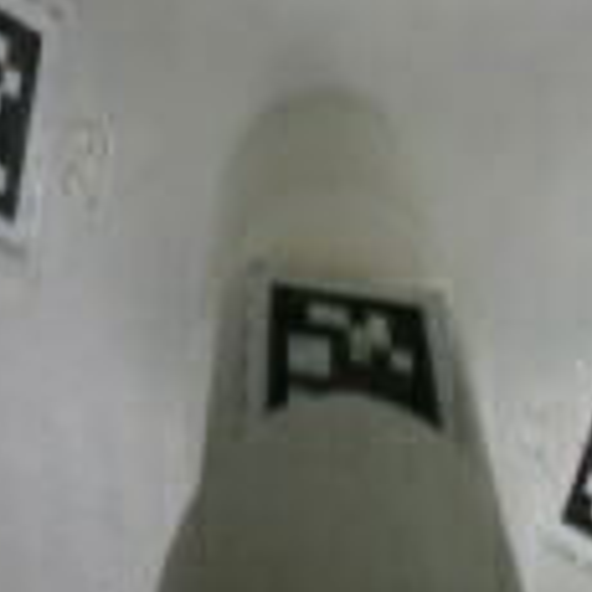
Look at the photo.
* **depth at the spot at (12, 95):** 0.152 m
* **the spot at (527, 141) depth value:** 0.154 m
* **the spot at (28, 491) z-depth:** 0.171 m
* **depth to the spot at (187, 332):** 0.162 m
